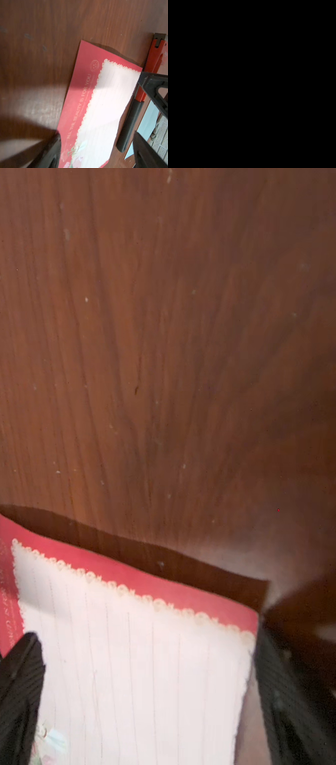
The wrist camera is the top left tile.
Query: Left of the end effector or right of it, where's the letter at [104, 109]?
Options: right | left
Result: right
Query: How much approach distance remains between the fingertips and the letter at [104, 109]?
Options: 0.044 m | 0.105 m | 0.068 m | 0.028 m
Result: 0.044 m
